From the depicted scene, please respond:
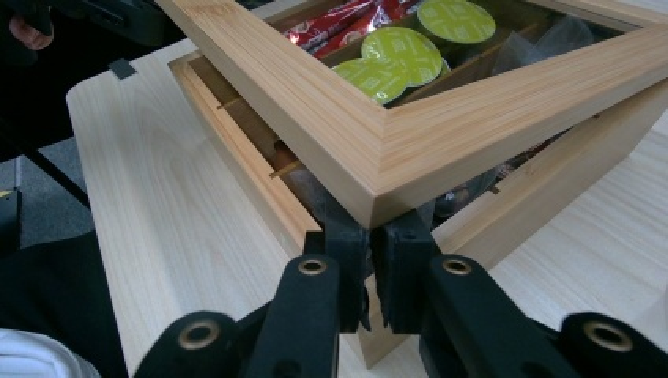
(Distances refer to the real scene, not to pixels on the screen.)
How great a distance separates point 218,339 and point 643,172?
0.933ft

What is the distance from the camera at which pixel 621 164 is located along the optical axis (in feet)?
0.761

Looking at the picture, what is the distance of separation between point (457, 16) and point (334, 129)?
191 mm

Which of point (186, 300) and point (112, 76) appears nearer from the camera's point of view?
point (186, 300)

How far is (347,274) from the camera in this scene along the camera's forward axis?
0.078 metres

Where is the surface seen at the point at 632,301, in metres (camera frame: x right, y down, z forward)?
(0.157, 0.059, 0.179)

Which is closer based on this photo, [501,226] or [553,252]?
[501,226]

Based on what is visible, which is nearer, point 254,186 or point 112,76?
point 254,186

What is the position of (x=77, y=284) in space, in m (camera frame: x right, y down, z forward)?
(-0.219, 0.082, 0.292)

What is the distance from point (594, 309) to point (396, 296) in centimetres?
16.4

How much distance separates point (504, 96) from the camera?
0.110 metres

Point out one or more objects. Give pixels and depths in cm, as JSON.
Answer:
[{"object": "green capsules", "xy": [399, 52], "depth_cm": 22.0}]

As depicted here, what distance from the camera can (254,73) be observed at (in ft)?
0.408

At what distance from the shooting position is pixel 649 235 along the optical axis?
0.654 ft

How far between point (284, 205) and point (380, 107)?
0.226 ft

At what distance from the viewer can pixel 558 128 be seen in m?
0.116

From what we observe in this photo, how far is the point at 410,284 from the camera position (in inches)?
3.01

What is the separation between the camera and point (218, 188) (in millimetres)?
264
